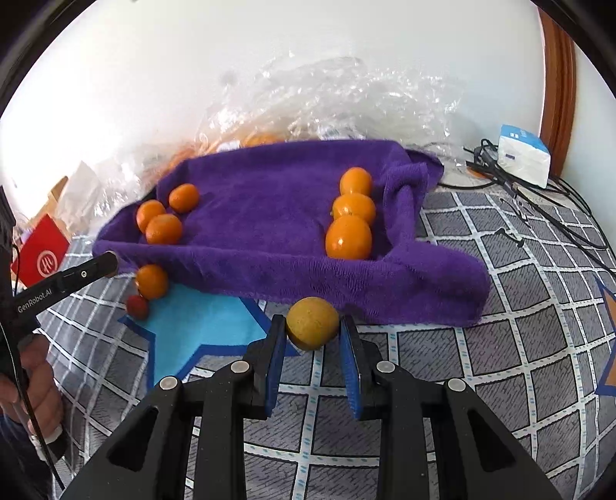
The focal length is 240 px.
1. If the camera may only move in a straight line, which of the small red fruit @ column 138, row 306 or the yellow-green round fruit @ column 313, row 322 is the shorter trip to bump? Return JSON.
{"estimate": "the yellow-green round fruit"}
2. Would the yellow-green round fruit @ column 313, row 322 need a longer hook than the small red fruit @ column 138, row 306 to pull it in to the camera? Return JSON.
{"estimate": "no"}
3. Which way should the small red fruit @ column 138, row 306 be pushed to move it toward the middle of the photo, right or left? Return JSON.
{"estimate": "right"}
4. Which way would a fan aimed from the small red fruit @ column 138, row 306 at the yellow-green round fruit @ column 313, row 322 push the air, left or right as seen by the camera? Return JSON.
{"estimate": "right"}
